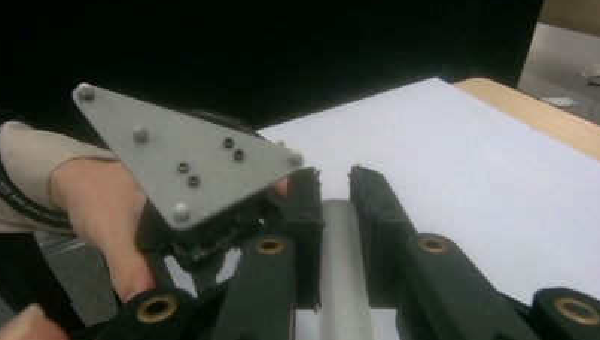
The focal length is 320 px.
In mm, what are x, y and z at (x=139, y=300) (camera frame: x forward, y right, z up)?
(59, -29, -24)

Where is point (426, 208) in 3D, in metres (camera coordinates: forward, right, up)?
(0.328, 0.130, -0.039)

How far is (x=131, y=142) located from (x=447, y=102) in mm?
467

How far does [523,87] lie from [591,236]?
1.85 m

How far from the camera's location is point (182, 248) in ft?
0.53

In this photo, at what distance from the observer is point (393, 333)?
0.24 meters

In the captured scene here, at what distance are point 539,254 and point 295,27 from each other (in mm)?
836

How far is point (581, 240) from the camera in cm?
27.2

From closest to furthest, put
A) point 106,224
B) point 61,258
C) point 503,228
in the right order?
1. point 106,224
2. point 503,228
3. point 61,258

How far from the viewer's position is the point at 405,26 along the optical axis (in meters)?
1.12

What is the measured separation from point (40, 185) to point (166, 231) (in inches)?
4.92

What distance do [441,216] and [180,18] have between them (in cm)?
73.1

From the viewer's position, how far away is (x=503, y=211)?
311mm

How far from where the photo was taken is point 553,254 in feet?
0.87

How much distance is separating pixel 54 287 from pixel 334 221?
1.690 feet

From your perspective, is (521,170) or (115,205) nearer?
(115,205)

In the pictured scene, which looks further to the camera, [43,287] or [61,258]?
[61,258]

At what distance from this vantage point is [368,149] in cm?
42.1

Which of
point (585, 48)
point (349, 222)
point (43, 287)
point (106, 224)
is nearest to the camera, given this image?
point (349, 222)

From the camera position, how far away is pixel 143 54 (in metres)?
0.75

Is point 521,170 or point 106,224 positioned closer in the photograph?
point 106,224

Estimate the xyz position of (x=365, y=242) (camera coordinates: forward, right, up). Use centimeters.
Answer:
(8.2, 1.7, -1.8)

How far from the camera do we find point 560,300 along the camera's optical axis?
0.06 m
